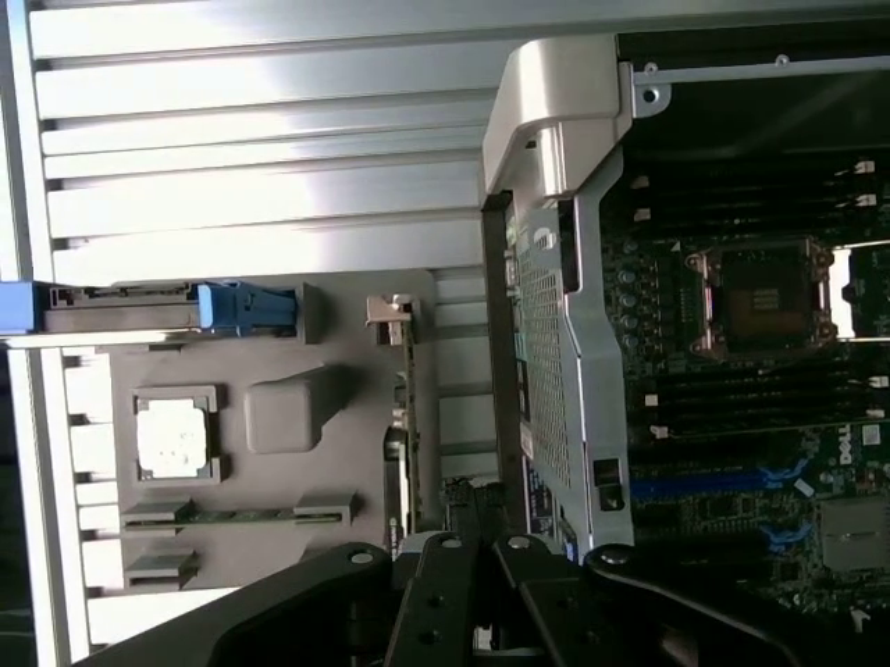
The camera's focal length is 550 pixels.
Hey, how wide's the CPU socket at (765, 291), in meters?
0.083m
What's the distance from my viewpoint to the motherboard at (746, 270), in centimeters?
35.2cm
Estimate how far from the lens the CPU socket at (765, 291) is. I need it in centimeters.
35.3cm
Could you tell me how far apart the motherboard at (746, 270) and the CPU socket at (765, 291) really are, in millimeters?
19mm
